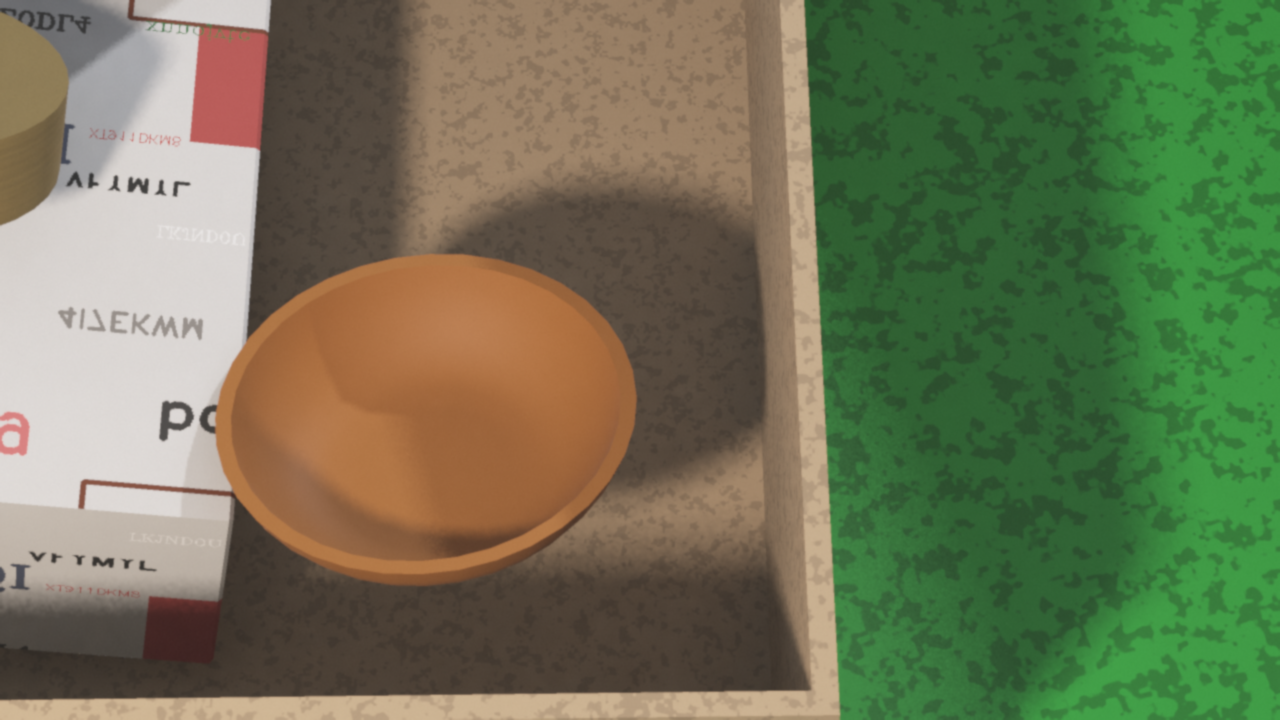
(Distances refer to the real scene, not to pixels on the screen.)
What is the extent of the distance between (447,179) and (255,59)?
0.248ft

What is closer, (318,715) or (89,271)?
(318,715)

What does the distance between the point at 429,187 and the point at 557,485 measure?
5.10 inches

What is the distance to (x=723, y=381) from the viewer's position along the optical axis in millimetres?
737

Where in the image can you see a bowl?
(426, 418)

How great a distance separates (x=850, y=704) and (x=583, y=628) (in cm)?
5.7

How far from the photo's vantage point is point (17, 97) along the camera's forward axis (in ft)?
2.11

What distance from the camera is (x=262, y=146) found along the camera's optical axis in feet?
2.52

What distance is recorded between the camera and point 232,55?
2.293ft

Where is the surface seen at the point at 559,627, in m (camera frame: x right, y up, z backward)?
(-0.017, -0.055, -0.707)

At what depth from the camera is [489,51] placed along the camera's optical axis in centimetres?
78.0

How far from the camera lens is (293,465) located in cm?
65.7

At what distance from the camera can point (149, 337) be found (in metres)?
0.66

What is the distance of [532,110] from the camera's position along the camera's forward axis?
0.77 metres

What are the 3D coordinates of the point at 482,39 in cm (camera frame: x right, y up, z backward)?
(-3.6, 7.3, -78.2)

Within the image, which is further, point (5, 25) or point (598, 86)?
point (598, 86)

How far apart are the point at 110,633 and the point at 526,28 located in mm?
186

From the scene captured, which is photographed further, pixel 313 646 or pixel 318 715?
pixel 313 646
